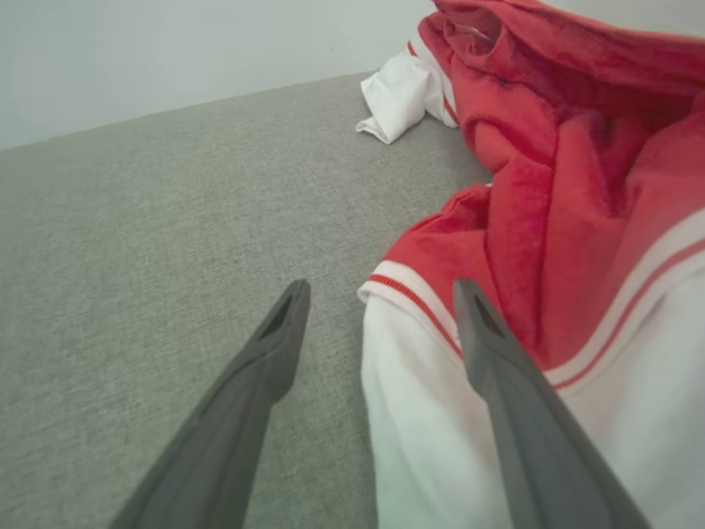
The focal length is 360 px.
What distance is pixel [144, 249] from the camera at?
around 18.4 centimetres

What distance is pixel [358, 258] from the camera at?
around 17.1 centimetres

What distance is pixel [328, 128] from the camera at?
around 26.1 centimetres

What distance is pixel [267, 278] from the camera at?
around 16.6 centimetres

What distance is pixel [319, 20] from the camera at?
around 48.6 centimetres

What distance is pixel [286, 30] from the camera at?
around 47.9 centimetres

